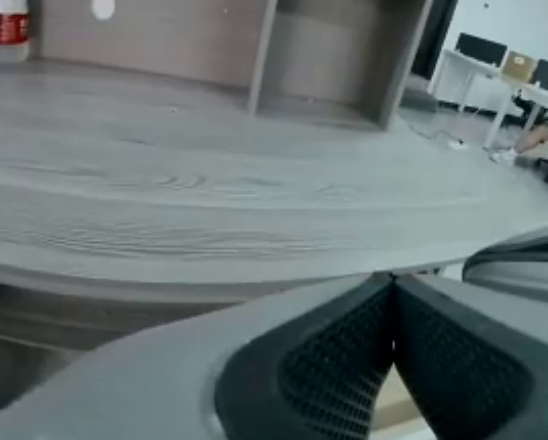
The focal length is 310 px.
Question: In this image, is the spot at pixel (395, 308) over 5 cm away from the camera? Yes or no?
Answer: Yes

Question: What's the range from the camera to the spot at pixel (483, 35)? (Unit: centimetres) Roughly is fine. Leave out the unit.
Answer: 269

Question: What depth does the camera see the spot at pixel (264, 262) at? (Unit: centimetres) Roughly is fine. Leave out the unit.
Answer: 27

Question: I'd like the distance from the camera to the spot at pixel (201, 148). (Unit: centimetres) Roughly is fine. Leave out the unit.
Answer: 39

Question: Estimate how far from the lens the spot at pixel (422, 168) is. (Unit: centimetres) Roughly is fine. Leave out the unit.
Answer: 43

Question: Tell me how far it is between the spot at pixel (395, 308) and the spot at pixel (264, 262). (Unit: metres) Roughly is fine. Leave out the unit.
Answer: 0.17

